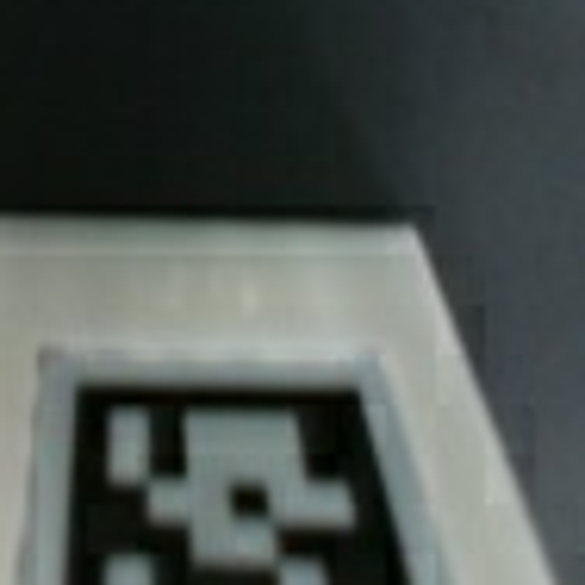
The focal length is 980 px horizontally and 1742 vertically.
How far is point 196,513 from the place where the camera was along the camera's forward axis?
0.064 m

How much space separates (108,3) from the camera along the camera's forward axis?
77 mm

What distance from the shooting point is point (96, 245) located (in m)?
0.080

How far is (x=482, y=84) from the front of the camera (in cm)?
8.4

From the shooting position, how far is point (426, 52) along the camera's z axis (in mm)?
83

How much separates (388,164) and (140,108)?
0.021 metres

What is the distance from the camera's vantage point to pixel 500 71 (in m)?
0.084

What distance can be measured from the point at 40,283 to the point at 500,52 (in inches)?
1.54

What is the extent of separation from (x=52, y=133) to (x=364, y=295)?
2.6 centimetres

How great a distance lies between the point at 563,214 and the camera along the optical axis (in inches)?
3.45

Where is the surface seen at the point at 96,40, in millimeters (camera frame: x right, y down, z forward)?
(-16, -11, 78)

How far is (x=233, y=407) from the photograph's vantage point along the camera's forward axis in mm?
70

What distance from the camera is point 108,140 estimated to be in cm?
8.0

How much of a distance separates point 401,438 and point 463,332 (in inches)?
0.79

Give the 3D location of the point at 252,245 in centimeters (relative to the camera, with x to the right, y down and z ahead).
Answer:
(-0.3, -0.2, 8.2)

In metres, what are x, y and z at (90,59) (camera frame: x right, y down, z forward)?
(-0.016, -0.011, 0.078)

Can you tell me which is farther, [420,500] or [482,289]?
[482,289]

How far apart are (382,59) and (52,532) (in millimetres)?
36
